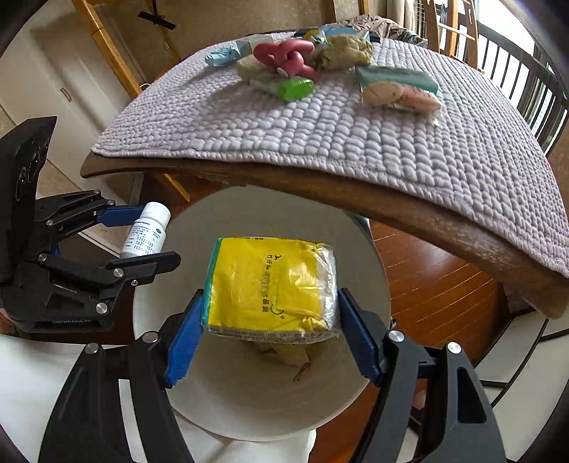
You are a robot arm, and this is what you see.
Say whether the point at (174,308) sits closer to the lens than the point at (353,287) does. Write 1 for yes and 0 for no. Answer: 0
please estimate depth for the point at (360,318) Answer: 0.086 m
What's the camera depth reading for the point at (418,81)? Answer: 0.140 m
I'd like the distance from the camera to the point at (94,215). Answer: 0.138 m
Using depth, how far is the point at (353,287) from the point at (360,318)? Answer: 0.105 m
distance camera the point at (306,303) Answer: 0.102 m
